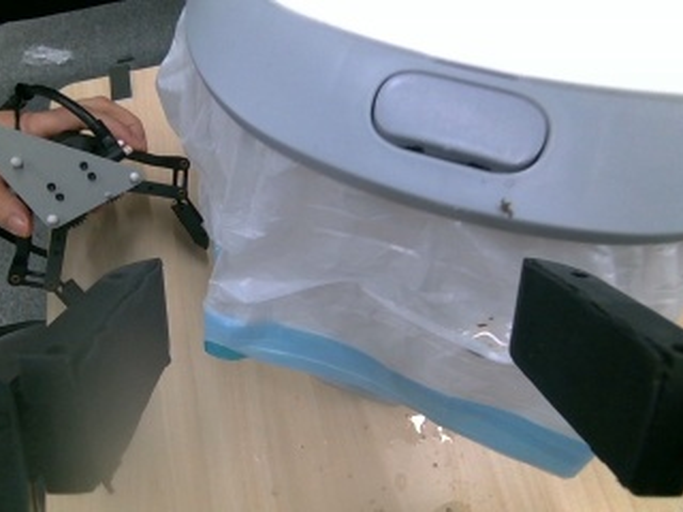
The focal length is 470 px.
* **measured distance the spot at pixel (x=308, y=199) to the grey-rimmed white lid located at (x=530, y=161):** 2.3 in
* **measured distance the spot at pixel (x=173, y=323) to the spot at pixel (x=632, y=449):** 12.7 in
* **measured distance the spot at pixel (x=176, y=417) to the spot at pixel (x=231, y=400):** 1.6 in
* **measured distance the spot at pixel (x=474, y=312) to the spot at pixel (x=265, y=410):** 8.9 in
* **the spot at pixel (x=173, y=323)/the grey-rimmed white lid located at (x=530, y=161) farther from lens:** the spot at pixel (x=173, y=323)
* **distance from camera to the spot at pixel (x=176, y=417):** 12.4 in
